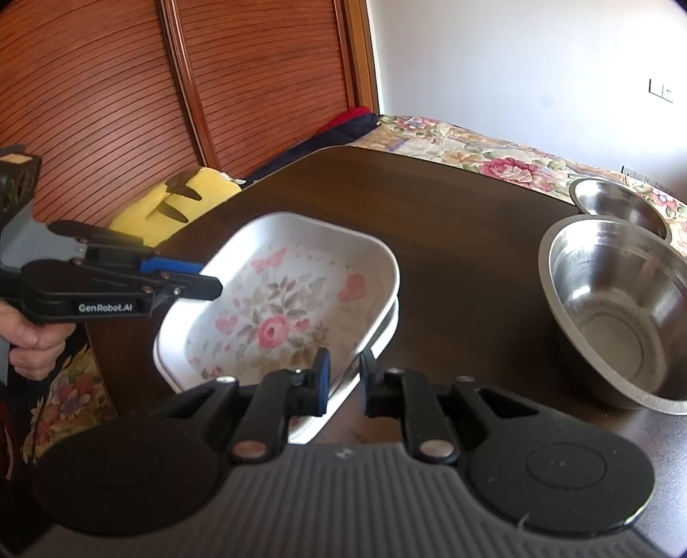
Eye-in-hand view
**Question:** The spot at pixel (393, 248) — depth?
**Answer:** approximately 11.6 inches

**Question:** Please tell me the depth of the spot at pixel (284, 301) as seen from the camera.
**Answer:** approximately 7.9 inches

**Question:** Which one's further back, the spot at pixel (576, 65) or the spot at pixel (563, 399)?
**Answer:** the spot at pixel (576, 65)

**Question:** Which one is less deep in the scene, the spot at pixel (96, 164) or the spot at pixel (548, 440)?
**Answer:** the spot at pixel (548, 440)

